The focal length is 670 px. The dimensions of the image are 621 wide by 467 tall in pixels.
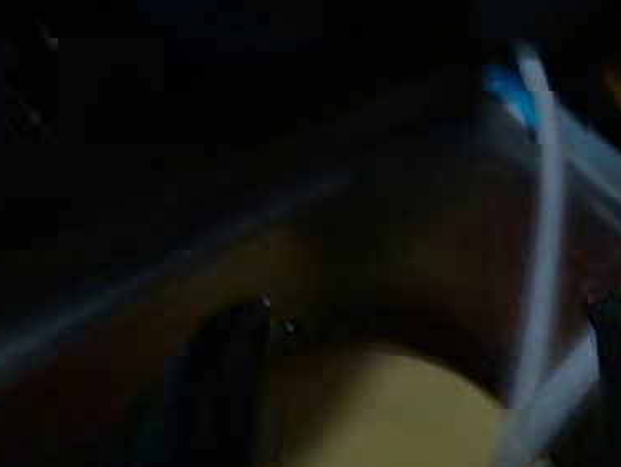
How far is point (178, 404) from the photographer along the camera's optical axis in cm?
8.3

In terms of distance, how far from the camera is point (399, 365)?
0.365 metres

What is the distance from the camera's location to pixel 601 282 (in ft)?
1.040

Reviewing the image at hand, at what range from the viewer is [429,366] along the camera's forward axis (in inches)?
14.50

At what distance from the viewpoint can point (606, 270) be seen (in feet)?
1.035

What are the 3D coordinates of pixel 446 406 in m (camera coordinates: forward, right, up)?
(0.363, 0.074, -0.094)

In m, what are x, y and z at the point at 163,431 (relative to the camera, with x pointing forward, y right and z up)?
(0.079, -0.017, -0.022)

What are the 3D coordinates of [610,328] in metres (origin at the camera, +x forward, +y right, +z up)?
(0.098, 0.046, -0.015)

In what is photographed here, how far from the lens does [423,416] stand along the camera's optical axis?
1.173ft

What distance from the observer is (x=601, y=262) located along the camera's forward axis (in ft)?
1.039

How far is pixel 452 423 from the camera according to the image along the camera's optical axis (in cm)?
35.9

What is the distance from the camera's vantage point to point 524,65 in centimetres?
32.4
